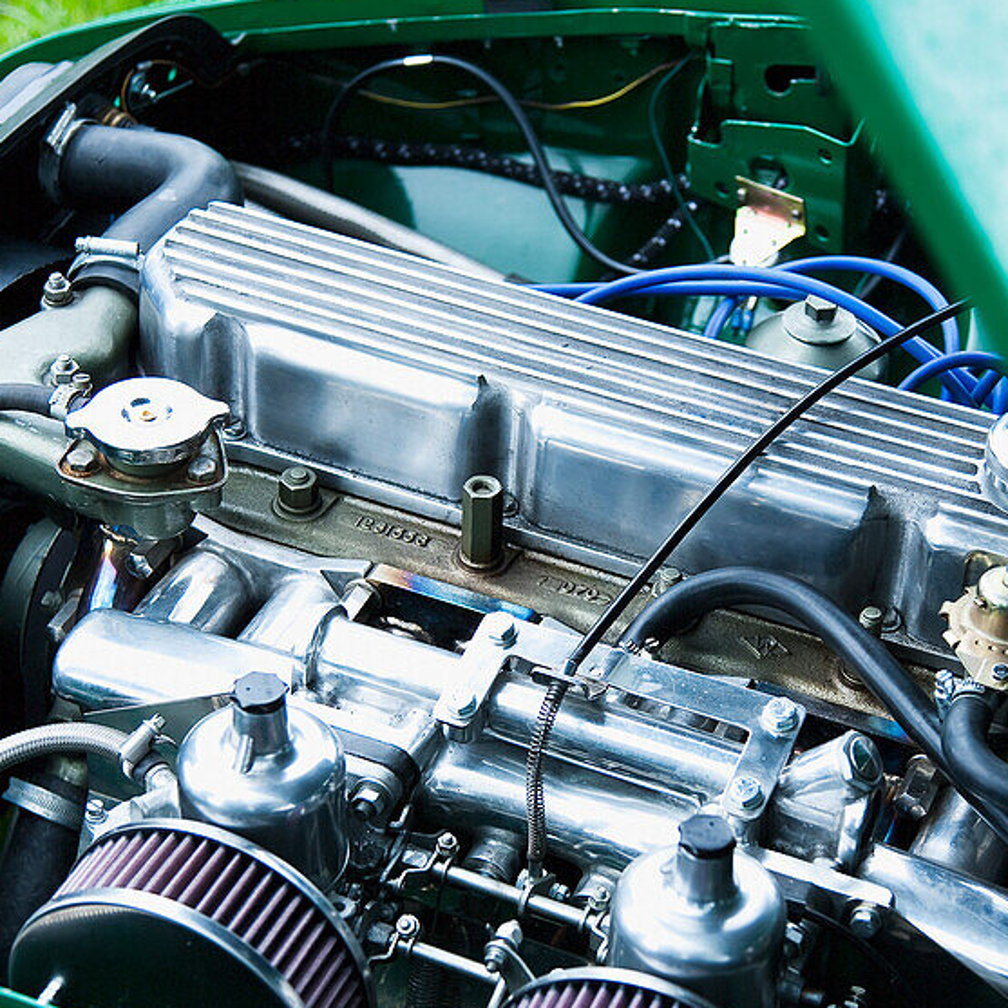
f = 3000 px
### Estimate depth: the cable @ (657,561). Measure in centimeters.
144.3 cm, roughly.

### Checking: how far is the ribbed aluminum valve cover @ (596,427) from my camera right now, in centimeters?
It's 150.7 cm away.

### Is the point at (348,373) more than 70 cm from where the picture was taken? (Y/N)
Y

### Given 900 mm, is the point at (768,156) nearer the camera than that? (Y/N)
N

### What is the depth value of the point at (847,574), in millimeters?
1482 mm from the camera.

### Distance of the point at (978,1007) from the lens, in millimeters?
1370 mm or so.

